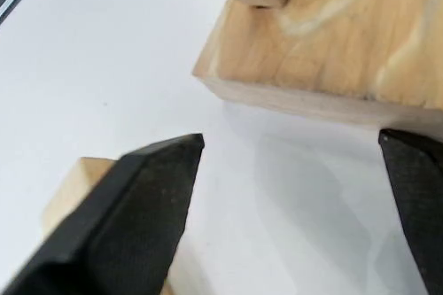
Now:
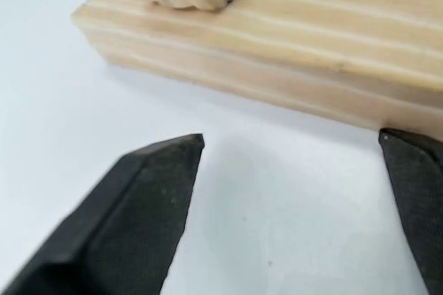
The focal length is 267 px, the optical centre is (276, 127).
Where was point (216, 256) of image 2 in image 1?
[307, 122]
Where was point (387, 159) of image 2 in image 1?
on the gripper
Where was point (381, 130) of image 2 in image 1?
on the gripper
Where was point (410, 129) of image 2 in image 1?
on the gripper
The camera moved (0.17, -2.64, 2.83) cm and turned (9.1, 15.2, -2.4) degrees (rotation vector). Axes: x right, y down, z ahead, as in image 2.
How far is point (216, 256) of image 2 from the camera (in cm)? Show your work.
Same point in image 1: (307, 122)
Lens distortion: small
Without the rotation = (307, 122) rotated by (-9.1, -15.2, 2.4) degrees = (235, 165)
Shift in y = 165 - 256 = -91 px
Pixels from centre = 165 - 127 = 38 px
Depth = (focal length · move down - pixels from centre · move ahead) / shift = (267 · (-2.64) - 38 · 2.83) / (-91) = (-704.88 - 107.54) / (-91) = -812.42 / (-91) = 8.9 cm
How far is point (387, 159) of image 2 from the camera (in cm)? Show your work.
Same point in image 1: it moves with the camera, so can't triangulate
Depth ≈ 9.3 cm
